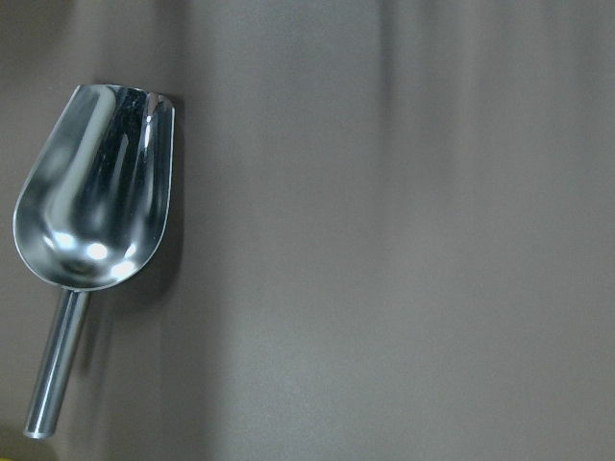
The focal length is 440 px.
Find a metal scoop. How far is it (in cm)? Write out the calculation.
Position in the image: (97, 211)
Opposite edges: (13, 223), (123, 281)
Span in pixels = sqrt((123 - 13)^2 + (281 - 223)^2) = 124 px
Physical span: about 7.7 cm
Depth = focal length * physical span / span in pixels = 440 * 7.7 / 124 = 27.3 cm
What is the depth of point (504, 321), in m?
0.333
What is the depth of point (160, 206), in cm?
30.5
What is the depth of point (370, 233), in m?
0.330
